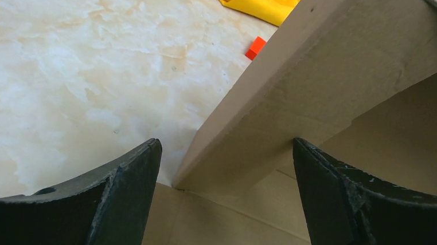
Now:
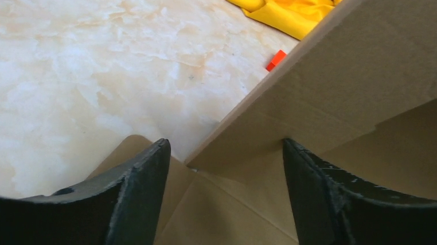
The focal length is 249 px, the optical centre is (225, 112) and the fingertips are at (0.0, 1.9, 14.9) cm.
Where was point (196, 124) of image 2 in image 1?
[182, 112]
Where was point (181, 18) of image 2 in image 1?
[159, 12]
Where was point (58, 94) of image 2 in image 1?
[48, 92]
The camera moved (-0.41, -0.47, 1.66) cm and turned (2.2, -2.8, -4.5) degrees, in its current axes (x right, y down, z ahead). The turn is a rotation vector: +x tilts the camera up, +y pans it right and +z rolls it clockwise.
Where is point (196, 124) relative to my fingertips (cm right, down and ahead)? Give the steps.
Match in image 1: (182, 112)
Lens distortion: small
Without the rotation = (182, 112) rotated by (-2.2, 2.8, 4.5) degrees = (194, 119)
Disparity in y = 119 - 124 = -5 px, too small to triangulate
Estimated depth ≈ 22.4 cm
Right of the camera = (x - centre x) · depth / focal length = (196 - 225) · 22.4 / 249 = -2.6 cm
Down from the camera = (y - centre y) · depth / focal length = (124 - 112) · 22.4 / 249 = 1.1 cm
From the fingertips = (right, down, depth) - fingertips = (-2.6, 1.1, 22.4) - (0.0, 1.9, 14.9) = (-2.6, -0.8, 7.5) cm
Between the fingers? no
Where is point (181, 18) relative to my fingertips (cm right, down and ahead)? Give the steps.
Match in image 1: (159, 12)
Lens distortion: small
Without the rotation = (159, 12) rotated by (-2.2, 2.8, 4.5) degrees = (180, 20)
Disparity in y = 20 - 18 = 2 px, too small to triangulate
Estimated depth ≈ 30.5 cm
Right of the camera = (x - centre x) · depth / focal length = (181 - 225) · 30.5 / 249 = -5.4 cm
Down from the camera = (y - centre y) · depth / focal length = (18 - 112) · 30.5 / 249 = -11.5 cm
From the fingertips = (right, down, depth) - fingertips = (-5.4, -11.5, 30.5) - (0.0, 1.9, 14.9) = (-5.4, -13.4, 15.6) cm
Between the fingers? no
